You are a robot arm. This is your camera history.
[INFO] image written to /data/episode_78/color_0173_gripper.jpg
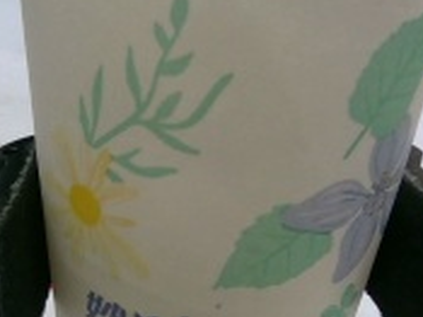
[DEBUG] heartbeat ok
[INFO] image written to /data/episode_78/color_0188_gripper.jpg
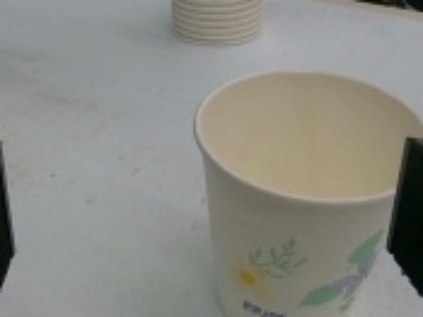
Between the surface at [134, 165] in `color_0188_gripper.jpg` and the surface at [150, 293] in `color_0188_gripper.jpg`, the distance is 8.9 centimeters.
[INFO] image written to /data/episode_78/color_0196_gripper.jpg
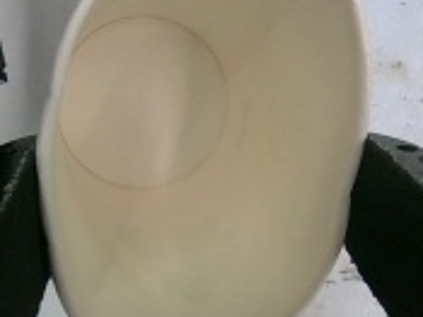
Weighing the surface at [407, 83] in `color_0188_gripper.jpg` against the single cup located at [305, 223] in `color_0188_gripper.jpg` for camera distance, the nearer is the single cup located at [305, 223] in `color_0188_gripper.jpg`.
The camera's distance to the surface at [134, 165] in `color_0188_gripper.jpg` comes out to 28.1 centimeters.
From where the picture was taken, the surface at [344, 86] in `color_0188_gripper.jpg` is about 19.2 centimeters away.
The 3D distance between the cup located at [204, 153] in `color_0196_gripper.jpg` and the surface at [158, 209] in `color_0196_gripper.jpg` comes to 2.2 centimeters.
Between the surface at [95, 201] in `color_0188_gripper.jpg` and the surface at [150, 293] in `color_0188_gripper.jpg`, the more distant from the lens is the surface at [95, 201] in `color_0188_gripper.jpg`.
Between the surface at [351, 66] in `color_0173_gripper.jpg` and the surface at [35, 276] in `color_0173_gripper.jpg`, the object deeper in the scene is the surface at [35, 276] in `color_0173_gripper.jpg`.
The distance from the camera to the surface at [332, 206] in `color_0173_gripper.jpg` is 7.3 centimeters.
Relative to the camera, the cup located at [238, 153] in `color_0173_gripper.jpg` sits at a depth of 6.6 centimeters.
